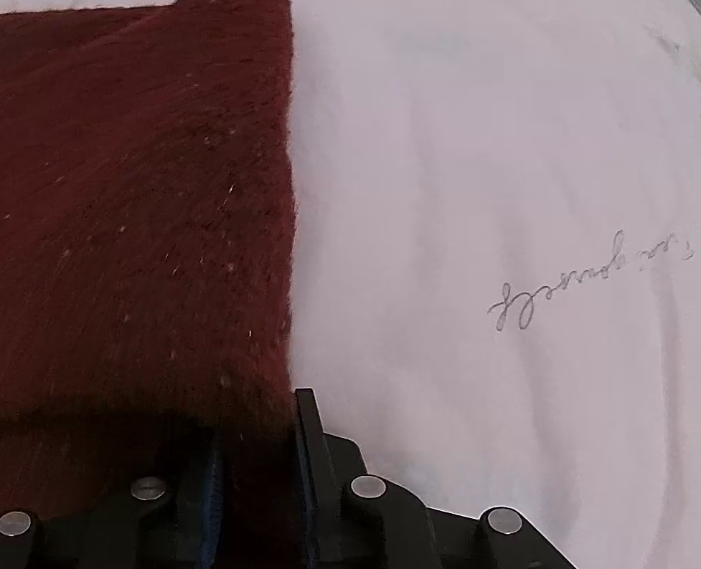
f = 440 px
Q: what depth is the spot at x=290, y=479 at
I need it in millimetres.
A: 102 millimetres
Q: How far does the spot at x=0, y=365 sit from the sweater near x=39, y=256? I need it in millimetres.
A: 37 millimetres
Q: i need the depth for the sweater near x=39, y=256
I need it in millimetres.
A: 113 millimetres
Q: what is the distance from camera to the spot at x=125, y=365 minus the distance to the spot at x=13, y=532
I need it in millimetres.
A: 54 millimetres
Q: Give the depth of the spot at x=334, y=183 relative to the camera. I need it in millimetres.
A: 153 millimetres
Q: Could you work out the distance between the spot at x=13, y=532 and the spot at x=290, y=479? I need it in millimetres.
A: 66 millimetres
